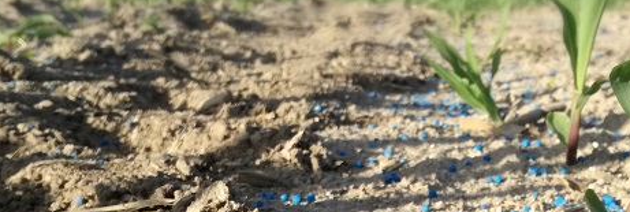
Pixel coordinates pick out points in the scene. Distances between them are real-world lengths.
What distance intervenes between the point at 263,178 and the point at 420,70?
6.72 ft

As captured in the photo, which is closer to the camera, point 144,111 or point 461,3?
point 144,111

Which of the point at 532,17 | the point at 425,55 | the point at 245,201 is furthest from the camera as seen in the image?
the point at 532,17

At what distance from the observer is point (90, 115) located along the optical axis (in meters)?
2.71

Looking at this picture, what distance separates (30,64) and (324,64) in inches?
47.4

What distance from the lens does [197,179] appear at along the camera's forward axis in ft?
6.70

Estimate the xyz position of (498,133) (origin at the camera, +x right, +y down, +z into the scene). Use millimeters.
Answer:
(571, 86, 2576)

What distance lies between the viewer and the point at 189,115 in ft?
8.87

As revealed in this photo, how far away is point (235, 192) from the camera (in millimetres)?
2038

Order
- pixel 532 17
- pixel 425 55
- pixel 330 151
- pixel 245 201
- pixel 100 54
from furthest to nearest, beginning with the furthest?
pixel 532 17 → pixel 425 55 → pixel 100 54 → pixel 330 151 → pixel 245 201

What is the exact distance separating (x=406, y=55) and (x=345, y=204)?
98.0 inches

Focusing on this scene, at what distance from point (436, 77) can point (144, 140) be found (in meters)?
1.79

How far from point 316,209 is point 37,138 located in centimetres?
88

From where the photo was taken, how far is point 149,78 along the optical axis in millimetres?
3536

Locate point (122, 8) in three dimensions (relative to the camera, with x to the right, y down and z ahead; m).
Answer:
(-1.24, -0.63, 5.58)

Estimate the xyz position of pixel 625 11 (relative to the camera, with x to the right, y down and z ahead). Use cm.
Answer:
(285, -87, 748)

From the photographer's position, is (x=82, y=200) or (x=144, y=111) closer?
(x=82, y=200)

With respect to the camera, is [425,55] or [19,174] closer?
[19,174]

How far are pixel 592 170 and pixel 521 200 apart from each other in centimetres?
31

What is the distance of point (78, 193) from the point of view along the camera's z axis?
1.98m

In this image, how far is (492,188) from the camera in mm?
2076

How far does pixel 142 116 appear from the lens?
2.67 metres

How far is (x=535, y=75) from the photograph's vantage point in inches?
147
